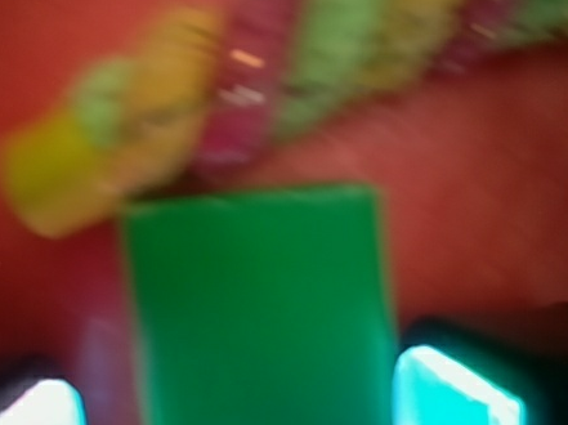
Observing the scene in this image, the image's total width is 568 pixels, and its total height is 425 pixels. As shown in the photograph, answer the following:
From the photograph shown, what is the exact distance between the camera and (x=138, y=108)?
4.1 centimetres

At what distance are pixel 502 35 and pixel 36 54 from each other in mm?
54

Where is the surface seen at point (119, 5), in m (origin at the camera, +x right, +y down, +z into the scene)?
(-0.020, -0.025, 0.048)

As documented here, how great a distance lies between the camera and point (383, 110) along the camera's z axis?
0.182 feet

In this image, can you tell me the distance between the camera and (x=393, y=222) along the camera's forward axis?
0.189 feet

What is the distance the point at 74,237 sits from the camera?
1.95 inches

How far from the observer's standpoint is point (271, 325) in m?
0.060

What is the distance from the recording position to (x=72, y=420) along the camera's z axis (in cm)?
5.2

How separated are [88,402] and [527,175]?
0.067 meters

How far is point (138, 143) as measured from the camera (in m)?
0.042

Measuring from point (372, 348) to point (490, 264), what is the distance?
20 millimetres

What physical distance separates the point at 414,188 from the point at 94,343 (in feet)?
0.151

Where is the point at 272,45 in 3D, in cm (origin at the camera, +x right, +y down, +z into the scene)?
(-0.1, -1.7, 4.2)

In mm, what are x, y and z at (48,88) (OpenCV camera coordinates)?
(-28, -15, 48)

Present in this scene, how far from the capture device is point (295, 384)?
0.201 feet

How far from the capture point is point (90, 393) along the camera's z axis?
5.2 cm

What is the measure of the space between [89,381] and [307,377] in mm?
30
